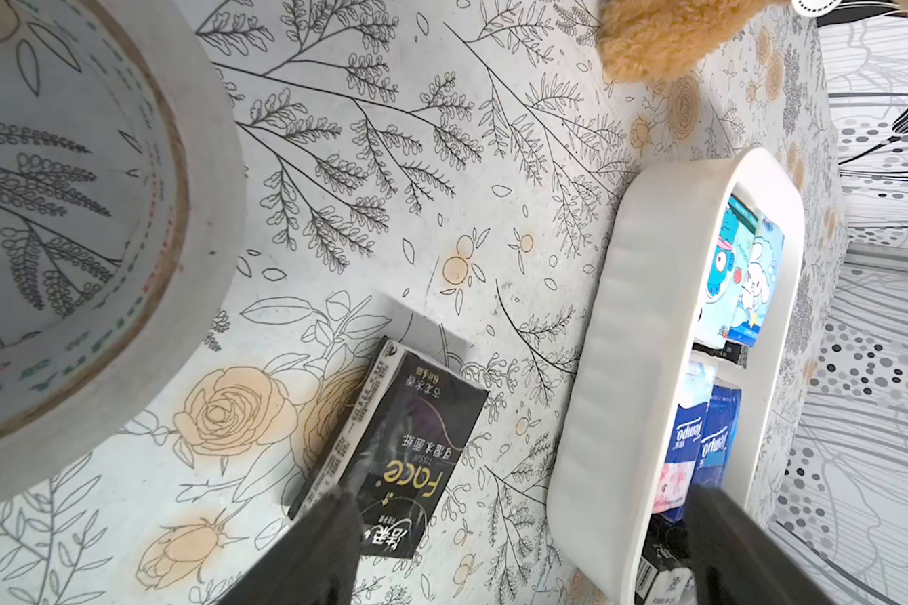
Prompt: Camera view: the white storage box at x=675, y=200 left or right of the gripper?
Response: right

Prompt: Tell me how much farther the gripper must advance to line up with the white storage box at x=675, y=200. [millimetres] Digits only.
Response: 156

Prompt: how far is the white storage box at x=675, y=200 off the gripper line vertically in the hand cam
[millimetres] Digits only. Use signs: + is down.
Response: -4

